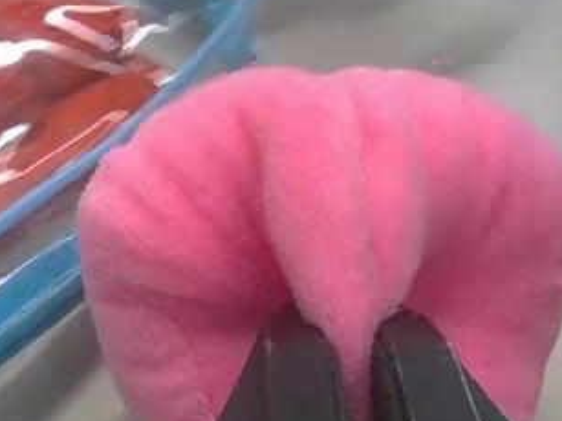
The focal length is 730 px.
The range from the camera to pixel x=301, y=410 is 6.5cm.
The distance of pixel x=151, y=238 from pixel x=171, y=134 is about 1.5cm.
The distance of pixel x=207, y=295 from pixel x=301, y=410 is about 2.8cm.
